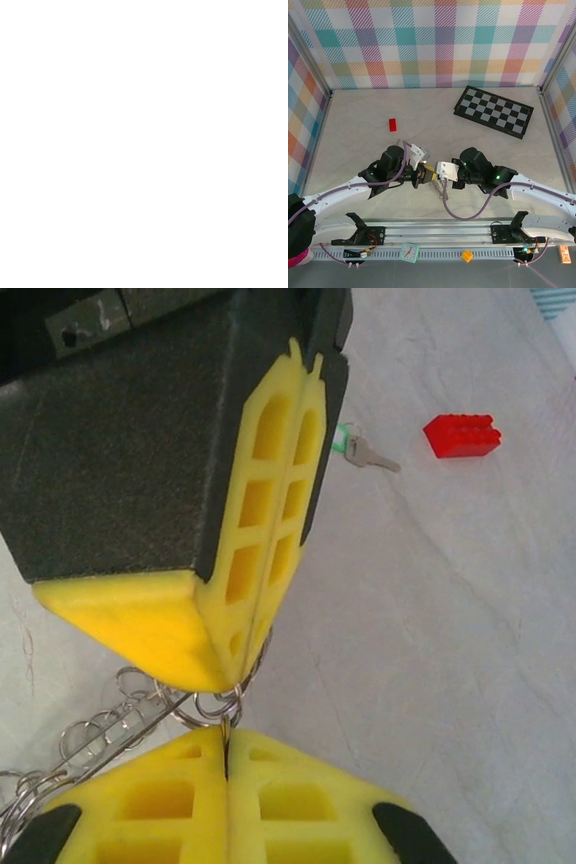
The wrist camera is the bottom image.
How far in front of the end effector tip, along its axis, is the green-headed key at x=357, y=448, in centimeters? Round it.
Close to 31 cm.
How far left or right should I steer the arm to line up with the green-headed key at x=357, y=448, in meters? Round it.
0.11 m right or so.
